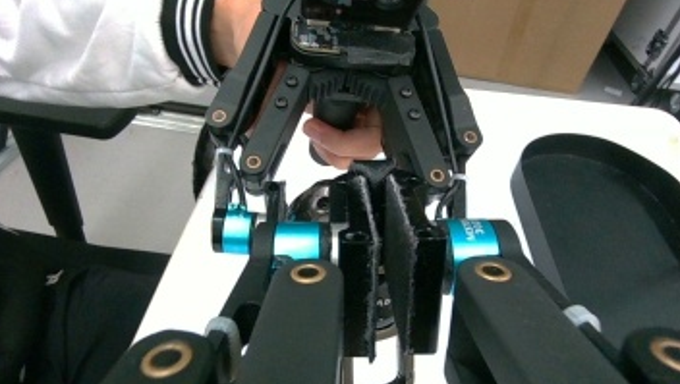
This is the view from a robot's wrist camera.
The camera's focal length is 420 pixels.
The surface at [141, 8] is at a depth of 27 centimetres.
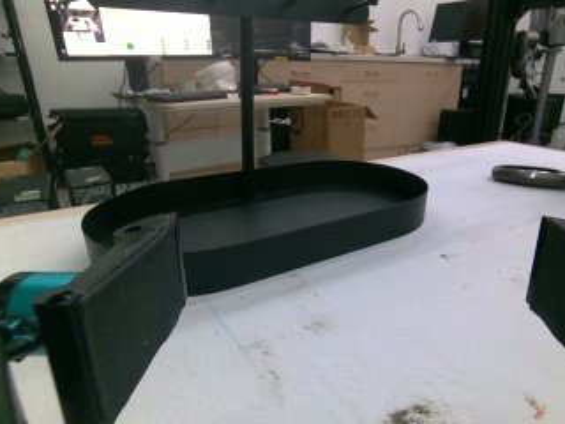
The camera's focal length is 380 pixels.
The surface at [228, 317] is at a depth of 22 centimetres.
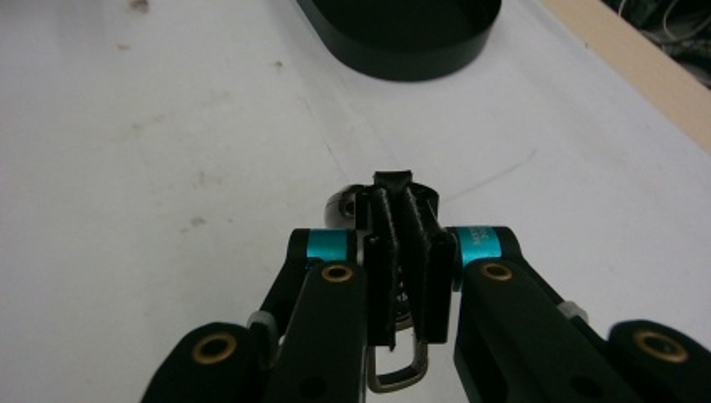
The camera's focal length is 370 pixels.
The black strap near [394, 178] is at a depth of 12 centimetres.
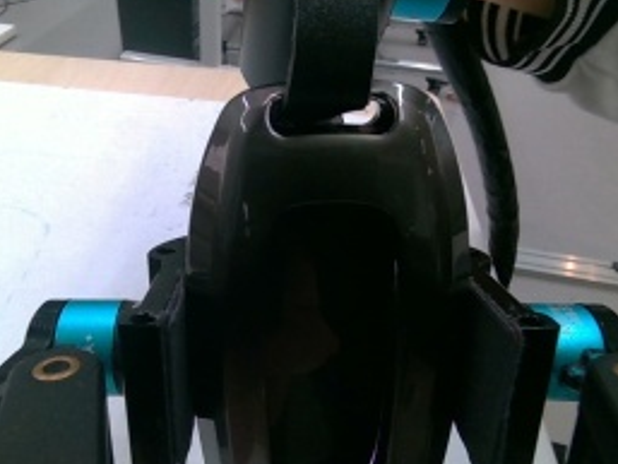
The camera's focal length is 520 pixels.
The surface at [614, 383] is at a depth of 7 centimetres.
